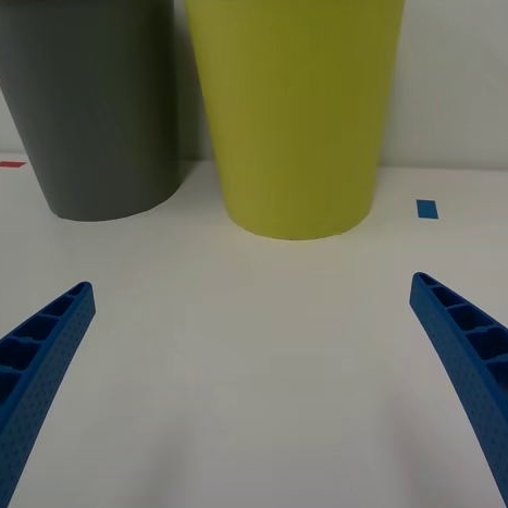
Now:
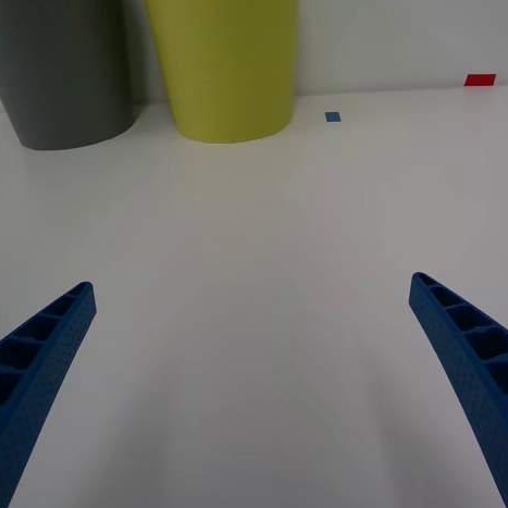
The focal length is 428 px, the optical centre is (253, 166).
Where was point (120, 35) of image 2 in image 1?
[169, 88]
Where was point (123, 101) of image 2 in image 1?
[167, 165]
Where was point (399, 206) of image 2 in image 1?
out of view
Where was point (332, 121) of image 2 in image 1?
[425, 217]
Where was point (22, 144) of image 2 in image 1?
[52, 203]
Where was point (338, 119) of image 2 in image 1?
[434, 214]
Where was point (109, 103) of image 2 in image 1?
[149, 168]
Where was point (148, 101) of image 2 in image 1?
[203, 156]
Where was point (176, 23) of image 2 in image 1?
[230, 87]
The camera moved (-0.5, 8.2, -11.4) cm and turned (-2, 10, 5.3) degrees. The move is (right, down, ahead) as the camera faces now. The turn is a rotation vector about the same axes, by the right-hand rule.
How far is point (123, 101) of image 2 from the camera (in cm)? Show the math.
Same point in image 1: (167, 165)
Lens distortion: small
With the camera's turn undone = (167, 165) rotated by (2, -10, -5.3) degrees = (85, 162)
Disparity in y = 162 - 101 = 61 px
Pixels from centre = 162 - 166 = -4 px
Depth = (focal length · move down - pixels from centre · move ahead) / disparity = (428 · 8.2 - (-4) · (-11.4)) / 61 = (3509.6 - 45.6) / 61 = 3464 / 61 = 56.8 cm
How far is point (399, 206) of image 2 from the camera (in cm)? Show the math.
Same point in image 1: out of view, so can't triangulate
Depth ≈ 37.6 cm
